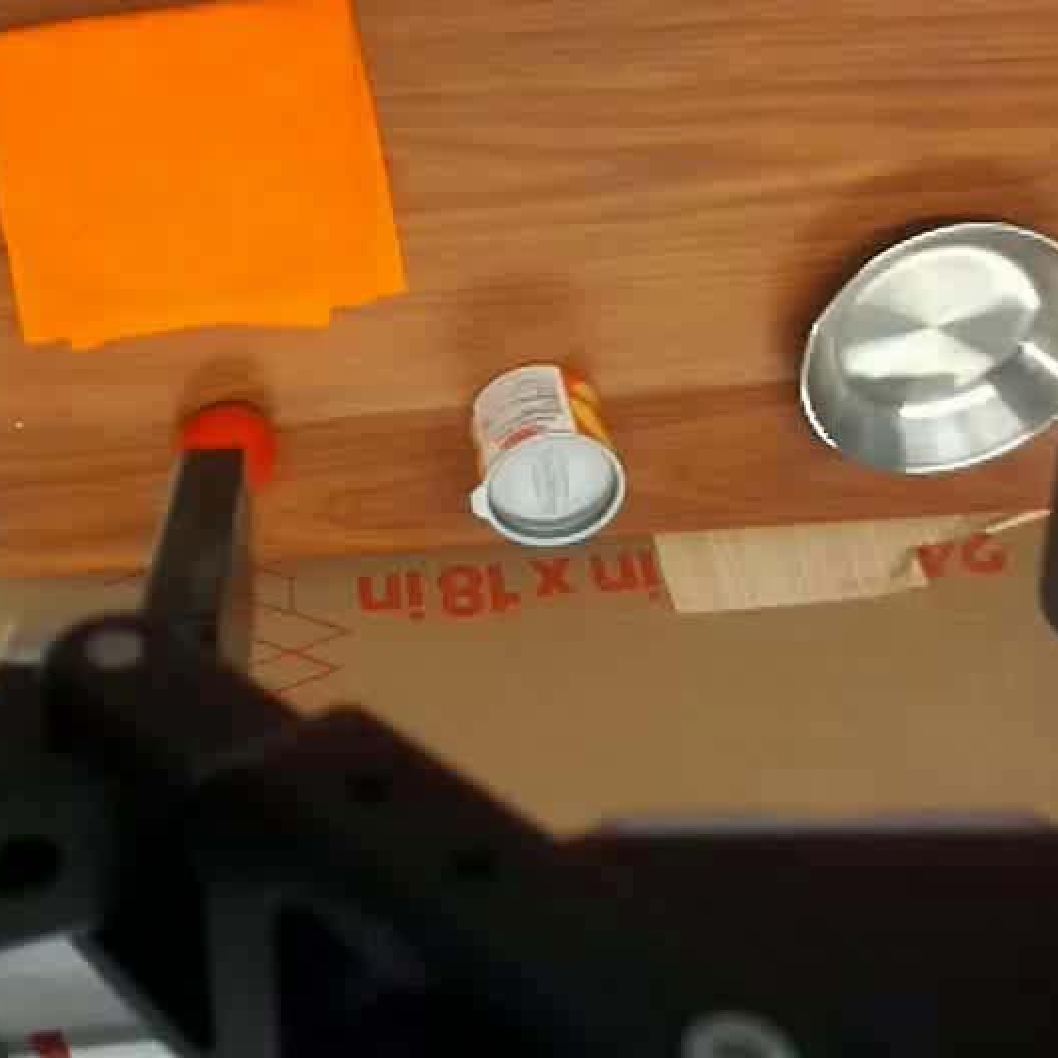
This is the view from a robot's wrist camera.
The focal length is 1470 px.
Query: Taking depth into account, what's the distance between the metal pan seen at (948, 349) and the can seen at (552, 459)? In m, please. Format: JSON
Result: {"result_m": 0.190}
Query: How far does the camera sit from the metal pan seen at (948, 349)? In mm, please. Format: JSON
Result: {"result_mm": 661}
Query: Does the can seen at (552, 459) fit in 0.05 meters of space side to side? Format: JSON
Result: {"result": false}
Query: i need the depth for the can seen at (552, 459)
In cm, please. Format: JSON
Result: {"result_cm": 63.1}
